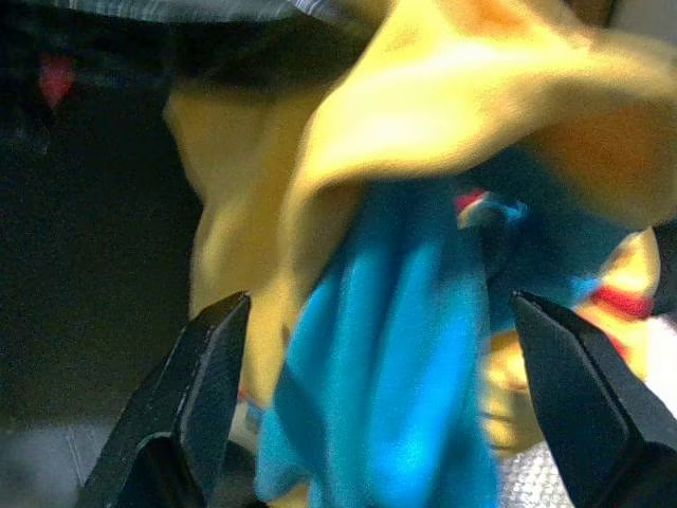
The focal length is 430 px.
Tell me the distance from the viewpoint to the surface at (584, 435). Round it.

Roughly 0.08 meters

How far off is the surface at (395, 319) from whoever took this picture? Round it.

Roughly 0.10 meters

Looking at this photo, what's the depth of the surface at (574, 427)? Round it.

Roughly 0.08 meters

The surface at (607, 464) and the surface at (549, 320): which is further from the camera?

The surface at (549, 320)

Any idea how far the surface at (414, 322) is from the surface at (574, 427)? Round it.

Roughly 0.04 meters

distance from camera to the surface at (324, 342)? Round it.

Roughly 0.11 meters

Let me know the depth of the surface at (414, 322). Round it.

Roughly 0.10 meters

